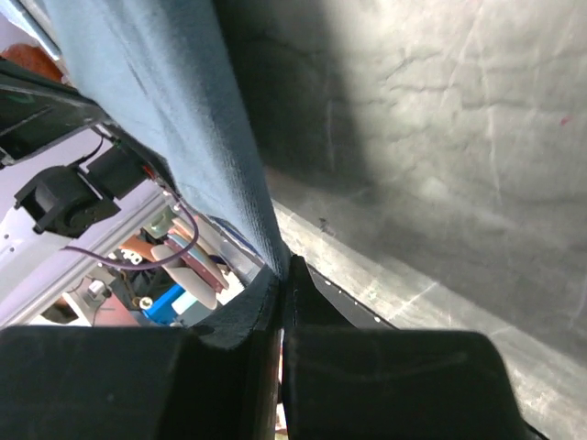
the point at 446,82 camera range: 0.064 metres.
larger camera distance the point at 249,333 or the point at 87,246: The point at 87,246.
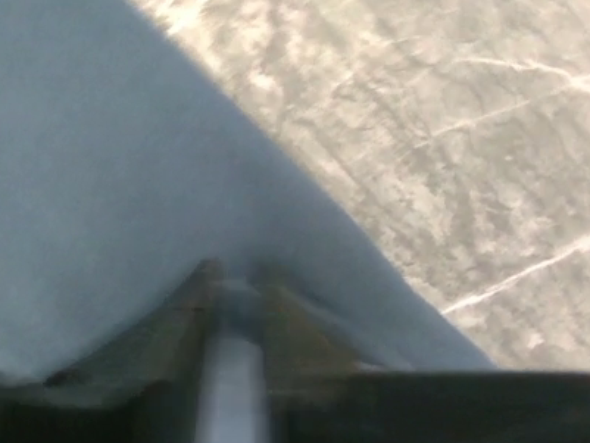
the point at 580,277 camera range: 0.276 metres.
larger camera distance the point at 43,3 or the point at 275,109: The point at 275,109.
